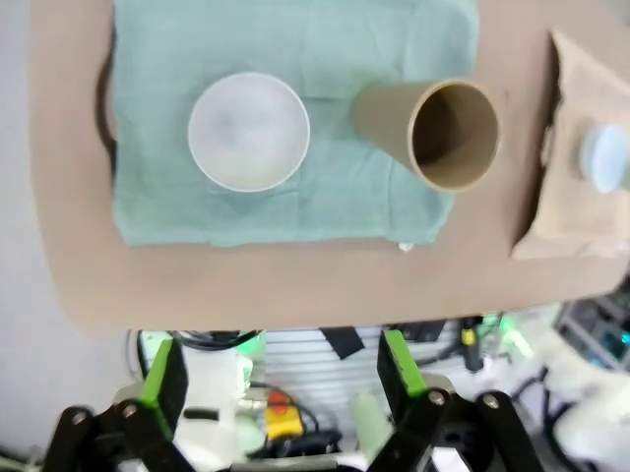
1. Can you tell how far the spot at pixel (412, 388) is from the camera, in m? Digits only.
0.100
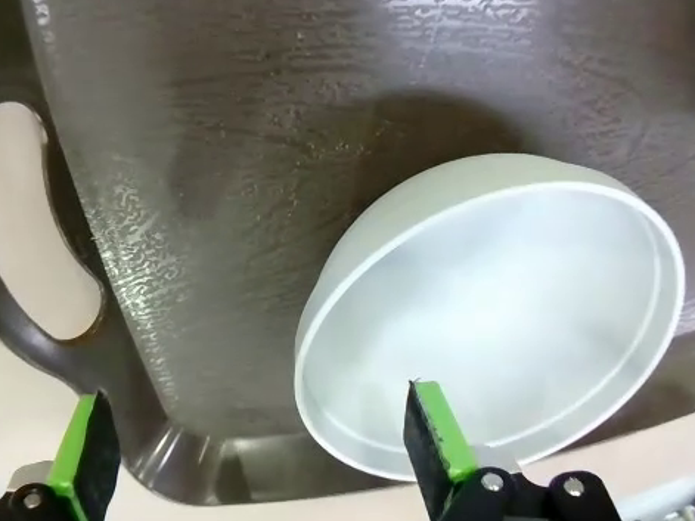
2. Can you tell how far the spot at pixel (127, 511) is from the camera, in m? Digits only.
0.275
